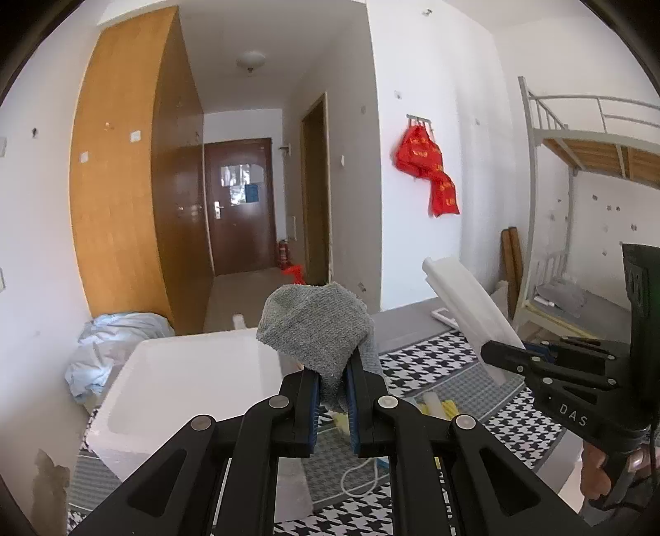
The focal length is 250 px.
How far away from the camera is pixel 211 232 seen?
3.39 m

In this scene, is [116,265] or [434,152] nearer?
[116,265]

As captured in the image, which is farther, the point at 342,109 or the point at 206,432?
the point at 342,109

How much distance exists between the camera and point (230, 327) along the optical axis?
212.3cm

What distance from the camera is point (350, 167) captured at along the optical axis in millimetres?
1658

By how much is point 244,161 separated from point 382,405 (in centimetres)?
391.5

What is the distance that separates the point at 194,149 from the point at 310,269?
6.586 ft

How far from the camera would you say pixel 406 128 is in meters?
1.29

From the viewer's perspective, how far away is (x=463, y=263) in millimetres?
1792

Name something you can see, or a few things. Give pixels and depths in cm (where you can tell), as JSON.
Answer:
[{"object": "open white foam box", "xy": [182, 384]}, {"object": "grey cloth", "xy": [318, 326], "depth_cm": 10.8}]

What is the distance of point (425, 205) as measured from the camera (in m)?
1.50

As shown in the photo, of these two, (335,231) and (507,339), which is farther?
(335,231)

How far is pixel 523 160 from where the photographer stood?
67.49 inches

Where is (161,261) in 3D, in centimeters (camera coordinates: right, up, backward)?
(-92.3, 14.0, -114.7)

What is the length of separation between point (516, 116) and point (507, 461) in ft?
9.52

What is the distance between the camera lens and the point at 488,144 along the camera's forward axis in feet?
5.14

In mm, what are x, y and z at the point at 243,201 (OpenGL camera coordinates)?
(-1305, 1255, -3441)

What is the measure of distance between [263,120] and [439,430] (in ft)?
13.57
